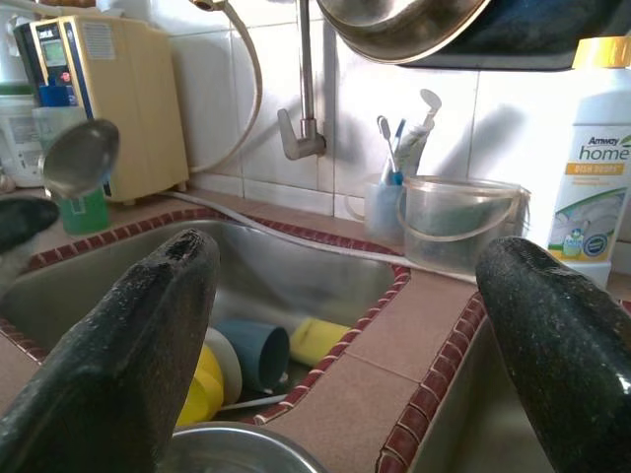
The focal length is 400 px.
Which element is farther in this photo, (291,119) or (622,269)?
(291,119)

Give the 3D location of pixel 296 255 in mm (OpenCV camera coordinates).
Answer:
(-26, 32, 553)

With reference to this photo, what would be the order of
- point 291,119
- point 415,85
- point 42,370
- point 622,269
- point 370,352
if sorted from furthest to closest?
point 291,119, point 415,85, point 622,269, point 370,352, point 42,370

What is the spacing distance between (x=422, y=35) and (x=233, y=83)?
0.338 meters

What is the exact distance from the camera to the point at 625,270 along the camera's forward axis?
0.407 metres

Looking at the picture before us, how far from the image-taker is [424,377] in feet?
0.924

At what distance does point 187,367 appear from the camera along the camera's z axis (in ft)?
0.261

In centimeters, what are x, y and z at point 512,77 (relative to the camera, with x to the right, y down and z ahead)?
(21.1, -16.6, 42.2)

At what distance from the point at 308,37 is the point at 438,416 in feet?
1.509

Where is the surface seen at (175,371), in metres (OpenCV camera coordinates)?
(-0.026, 0.026, 0.073)

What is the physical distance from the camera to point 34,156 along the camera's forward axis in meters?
0.765

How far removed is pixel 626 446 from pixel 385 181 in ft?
1.396

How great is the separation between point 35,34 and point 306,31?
417 mm

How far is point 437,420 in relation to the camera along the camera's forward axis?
0.261 meters

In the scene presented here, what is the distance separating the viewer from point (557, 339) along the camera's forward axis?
0.068 meters

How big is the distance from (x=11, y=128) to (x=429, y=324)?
825mm

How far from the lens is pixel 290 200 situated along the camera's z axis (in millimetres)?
646

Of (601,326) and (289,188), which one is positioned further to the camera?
(289,188)

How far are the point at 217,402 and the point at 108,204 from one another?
0.422 meters

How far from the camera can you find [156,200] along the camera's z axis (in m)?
0.692

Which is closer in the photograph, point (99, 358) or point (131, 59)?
point (99, 358)

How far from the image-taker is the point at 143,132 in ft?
2.083

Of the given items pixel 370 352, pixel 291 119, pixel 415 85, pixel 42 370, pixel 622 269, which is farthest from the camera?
pixel 291 119
